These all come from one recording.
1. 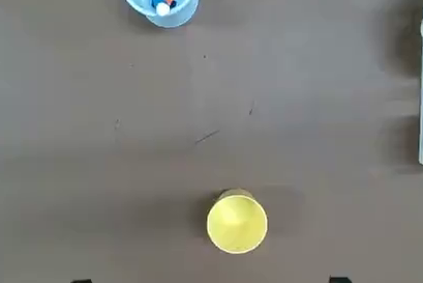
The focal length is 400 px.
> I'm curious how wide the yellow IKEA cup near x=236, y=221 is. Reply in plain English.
roughly 0.08 m
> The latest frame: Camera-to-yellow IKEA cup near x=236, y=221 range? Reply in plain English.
0.53 m.
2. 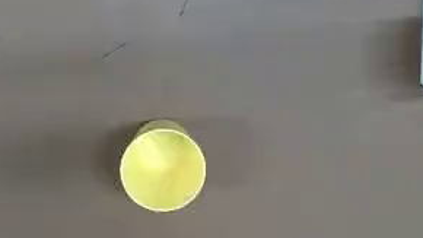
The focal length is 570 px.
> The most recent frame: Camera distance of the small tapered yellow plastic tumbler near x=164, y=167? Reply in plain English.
I'd estimate 0.53 m.
